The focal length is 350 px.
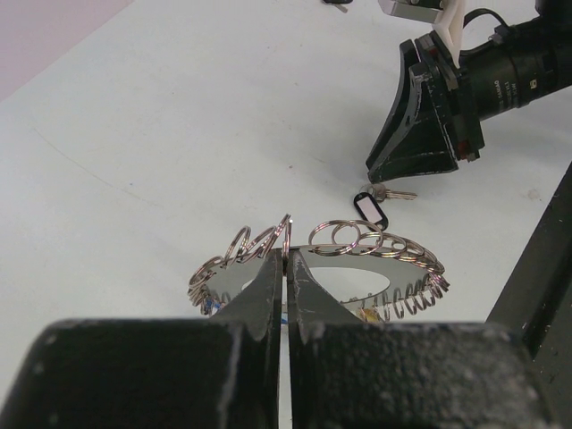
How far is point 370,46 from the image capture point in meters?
0.487

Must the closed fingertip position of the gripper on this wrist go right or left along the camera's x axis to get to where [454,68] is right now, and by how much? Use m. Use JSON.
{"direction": "right", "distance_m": 0.120}

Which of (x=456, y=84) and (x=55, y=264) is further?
(x=55, y=264)

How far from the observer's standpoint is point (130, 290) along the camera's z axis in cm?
37.1

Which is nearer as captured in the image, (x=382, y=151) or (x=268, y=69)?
(x=382, y=151)

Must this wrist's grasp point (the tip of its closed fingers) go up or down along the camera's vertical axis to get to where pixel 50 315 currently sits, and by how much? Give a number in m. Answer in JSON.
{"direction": "down", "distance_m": 0.088}

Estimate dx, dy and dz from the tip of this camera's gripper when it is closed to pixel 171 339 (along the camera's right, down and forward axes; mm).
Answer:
(-10, -6, -115)

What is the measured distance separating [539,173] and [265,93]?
0.339 meters

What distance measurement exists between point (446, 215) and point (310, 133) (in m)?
0.185

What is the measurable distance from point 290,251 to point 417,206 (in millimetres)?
263

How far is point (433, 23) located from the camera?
244 millimetres

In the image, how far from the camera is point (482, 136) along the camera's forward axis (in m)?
0.282

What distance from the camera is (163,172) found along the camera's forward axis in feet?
1.437

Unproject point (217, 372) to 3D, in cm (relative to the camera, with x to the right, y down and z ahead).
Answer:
(-0.7, 1.5, 3.3)

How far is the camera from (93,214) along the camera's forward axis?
1.392ft

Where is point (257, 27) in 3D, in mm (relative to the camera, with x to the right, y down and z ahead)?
(-49, -296, 540)

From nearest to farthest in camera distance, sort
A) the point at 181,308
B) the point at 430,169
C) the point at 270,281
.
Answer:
the point at 270,281 < the point at 430,169 < the point at 181,308

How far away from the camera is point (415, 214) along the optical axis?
0.365 metres

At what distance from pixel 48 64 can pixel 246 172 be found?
0.419 m

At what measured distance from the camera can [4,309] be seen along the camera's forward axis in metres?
0.382

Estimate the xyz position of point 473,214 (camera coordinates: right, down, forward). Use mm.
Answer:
(189, -2, 356)

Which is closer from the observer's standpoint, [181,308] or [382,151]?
[382,151]

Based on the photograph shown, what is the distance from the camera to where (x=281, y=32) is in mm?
527

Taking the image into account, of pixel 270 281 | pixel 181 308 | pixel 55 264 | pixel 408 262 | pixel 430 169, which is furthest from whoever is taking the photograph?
pixel 55 264

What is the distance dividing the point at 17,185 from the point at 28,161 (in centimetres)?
3.9

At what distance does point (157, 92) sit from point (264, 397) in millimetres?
528

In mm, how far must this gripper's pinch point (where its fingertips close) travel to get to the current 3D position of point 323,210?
237
